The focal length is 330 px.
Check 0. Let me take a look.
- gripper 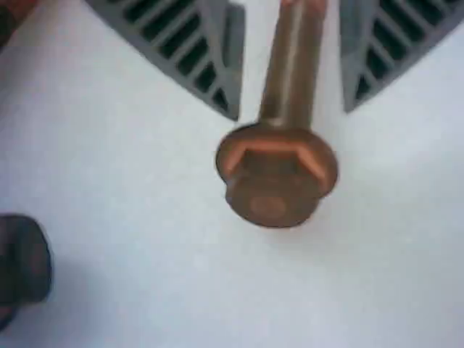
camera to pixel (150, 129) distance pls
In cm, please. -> 12.0cm
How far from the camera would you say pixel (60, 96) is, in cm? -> 11.0cm
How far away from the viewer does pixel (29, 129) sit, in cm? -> 11.6cm
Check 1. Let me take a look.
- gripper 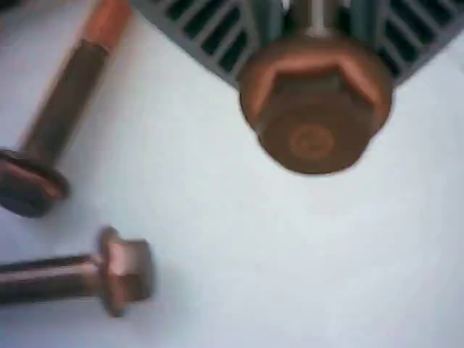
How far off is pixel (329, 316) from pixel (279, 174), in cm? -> 12.6cm
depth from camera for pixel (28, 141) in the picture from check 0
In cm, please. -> 11.9cm
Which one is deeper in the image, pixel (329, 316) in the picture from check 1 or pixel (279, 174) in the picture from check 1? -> pixel (329, 316) in the picture from check 1
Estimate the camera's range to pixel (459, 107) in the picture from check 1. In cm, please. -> 17.9cm
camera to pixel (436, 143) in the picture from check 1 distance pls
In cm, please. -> 18.9cm
